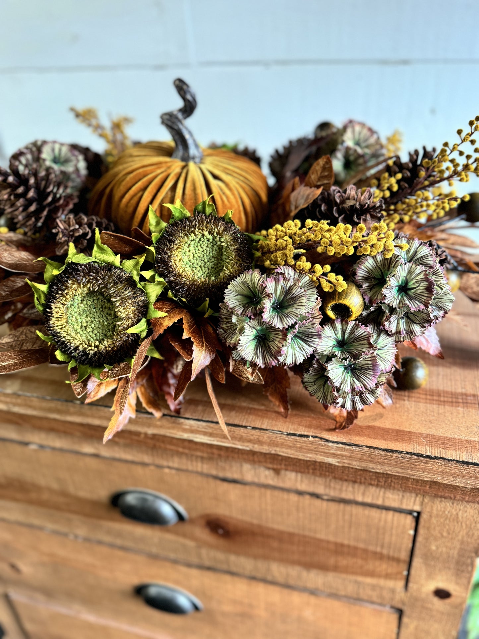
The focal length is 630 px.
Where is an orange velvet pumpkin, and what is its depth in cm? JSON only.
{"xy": [180, 179], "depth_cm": 64.7}
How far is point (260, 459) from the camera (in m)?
0.654
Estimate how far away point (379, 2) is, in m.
0.965
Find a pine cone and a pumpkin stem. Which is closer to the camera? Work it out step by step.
Pine cone: at (344, 207), depth: about 59.3 cm
Pumpkin stem: at (180, 128), depth: about 66.0 cm
Compare the depths: 59.3 < 66.0
Closer to the camera: pine cone
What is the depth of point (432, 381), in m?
0.679
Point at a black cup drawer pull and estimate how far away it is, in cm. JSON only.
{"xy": [149, 507], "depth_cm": 72.7}
